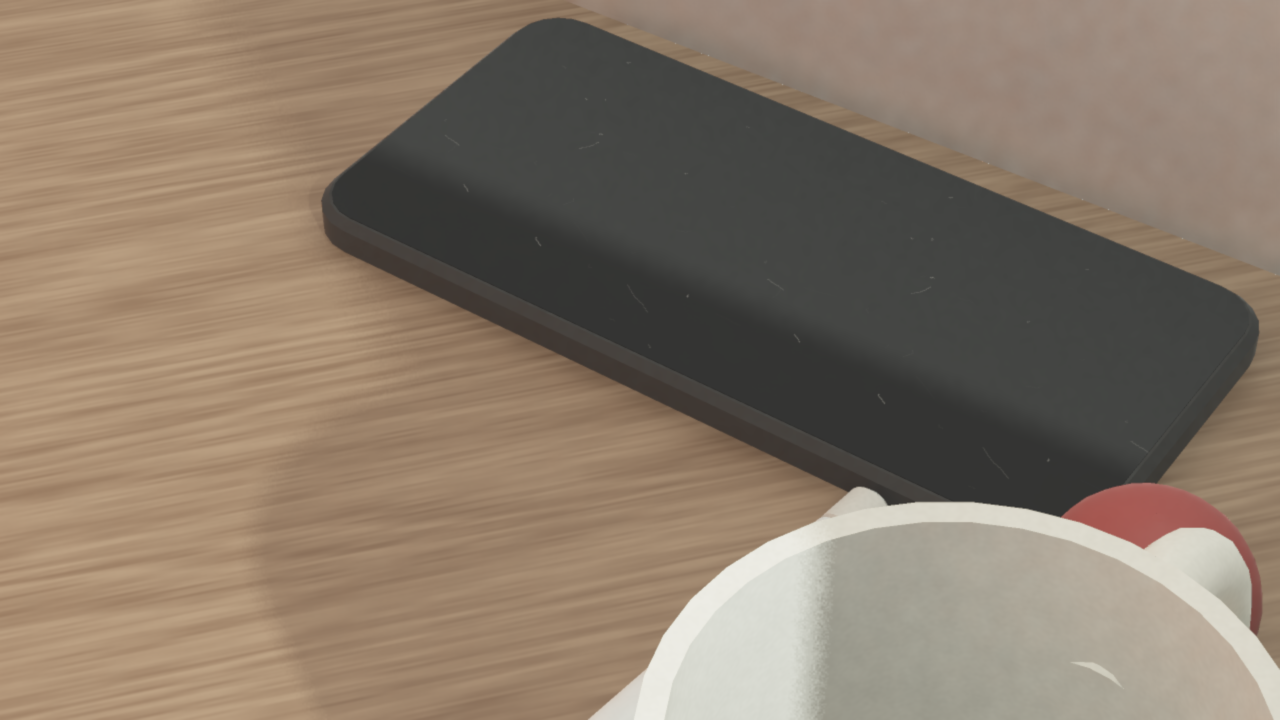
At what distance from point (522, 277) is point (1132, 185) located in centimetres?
11.2

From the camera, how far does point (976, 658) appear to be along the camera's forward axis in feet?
1.053

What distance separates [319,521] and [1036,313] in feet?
0.415

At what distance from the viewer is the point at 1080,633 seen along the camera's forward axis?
313 millimetres

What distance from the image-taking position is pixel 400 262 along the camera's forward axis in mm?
498

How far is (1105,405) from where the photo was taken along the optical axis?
467 millimetres

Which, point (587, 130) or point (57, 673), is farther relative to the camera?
point (587, 130)

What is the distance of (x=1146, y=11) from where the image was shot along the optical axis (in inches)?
19.17

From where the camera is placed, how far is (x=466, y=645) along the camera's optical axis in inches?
17.29

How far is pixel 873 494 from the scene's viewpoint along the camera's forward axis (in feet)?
1.482

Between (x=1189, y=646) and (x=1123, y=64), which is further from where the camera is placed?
(x=1123, y=64)

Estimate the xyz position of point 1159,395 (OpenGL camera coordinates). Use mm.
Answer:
(86, -6, -469)

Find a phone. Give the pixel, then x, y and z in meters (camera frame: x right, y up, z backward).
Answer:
[791, 278], at (0.026, 0.014, -0.491)

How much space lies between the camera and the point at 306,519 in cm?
45.9

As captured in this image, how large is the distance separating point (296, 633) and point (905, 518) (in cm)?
15.9

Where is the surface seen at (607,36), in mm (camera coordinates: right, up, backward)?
(-6, 62, -543)

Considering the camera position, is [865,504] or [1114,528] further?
[865,504]

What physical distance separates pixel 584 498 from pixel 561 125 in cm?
8.9
